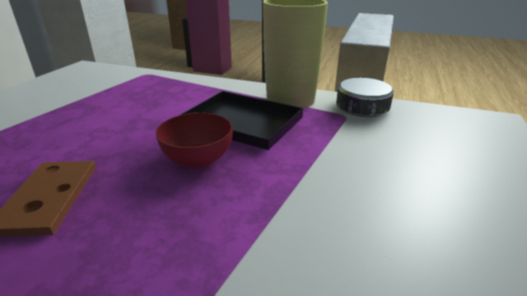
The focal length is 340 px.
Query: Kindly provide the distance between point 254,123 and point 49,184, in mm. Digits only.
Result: 262
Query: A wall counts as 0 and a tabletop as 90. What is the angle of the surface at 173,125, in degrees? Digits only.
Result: 8
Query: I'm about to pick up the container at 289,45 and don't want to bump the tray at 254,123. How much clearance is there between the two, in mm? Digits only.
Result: 13
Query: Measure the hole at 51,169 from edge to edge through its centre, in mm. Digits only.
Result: 15
